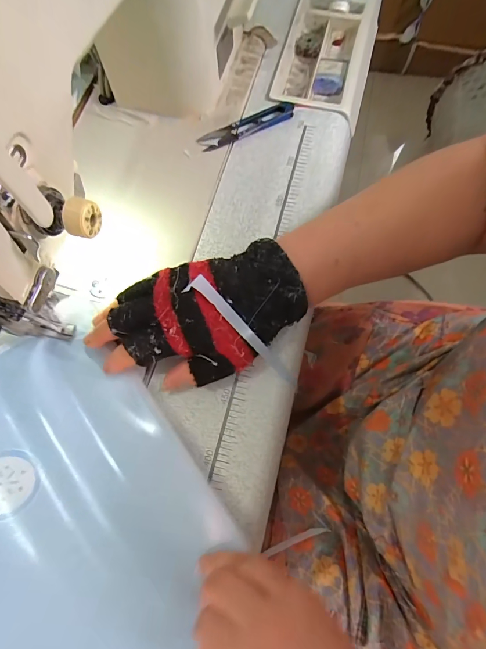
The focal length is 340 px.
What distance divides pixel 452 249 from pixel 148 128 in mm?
328

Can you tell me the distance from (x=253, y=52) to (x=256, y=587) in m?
0.525

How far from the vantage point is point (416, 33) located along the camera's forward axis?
53.04 inches

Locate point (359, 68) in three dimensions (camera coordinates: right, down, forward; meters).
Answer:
(0.123, -0.267, 0.395)

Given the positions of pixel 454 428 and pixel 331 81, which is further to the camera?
pixel 331 81

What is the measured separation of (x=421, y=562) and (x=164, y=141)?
465 mm

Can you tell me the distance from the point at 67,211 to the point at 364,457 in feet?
1.151

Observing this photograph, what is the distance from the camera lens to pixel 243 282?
25.1 centimetres

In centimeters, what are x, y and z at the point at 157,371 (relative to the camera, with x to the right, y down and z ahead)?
(-7.3, 4.2, 27.6)

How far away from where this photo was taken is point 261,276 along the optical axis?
0.826 ft

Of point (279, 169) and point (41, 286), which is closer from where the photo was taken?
point (41, 286)

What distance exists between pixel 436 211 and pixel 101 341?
28.6 centimetres

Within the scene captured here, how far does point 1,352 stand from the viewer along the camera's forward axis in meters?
0.279

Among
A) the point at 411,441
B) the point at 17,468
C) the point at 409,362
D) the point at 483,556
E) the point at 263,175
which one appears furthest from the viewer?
the point at 409,362

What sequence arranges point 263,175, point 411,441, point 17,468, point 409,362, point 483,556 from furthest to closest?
point 409,362 → point 263,175 → point 411,441 → point 17,468 → point 483,556

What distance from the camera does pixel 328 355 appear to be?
0.437 m

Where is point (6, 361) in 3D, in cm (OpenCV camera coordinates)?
(-19.9, 3.3, 27.3)

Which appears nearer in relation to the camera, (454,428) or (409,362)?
(454,428)

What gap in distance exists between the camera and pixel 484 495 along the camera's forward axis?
19.5 centimetres

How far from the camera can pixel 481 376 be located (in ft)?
0.766

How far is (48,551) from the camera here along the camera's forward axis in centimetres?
21.8

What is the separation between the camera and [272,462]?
0.258 metres

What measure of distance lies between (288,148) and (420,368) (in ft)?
0.935
